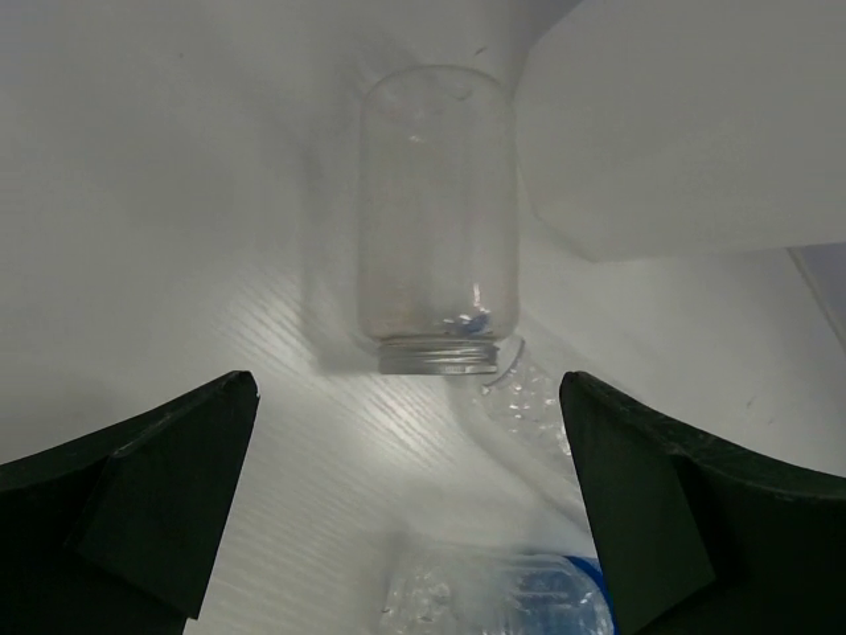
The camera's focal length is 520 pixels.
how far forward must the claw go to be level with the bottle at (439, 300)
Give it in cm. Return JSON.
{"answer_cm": 5.9}
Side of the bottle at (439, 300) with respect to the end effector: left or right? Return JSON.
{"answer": "right"}
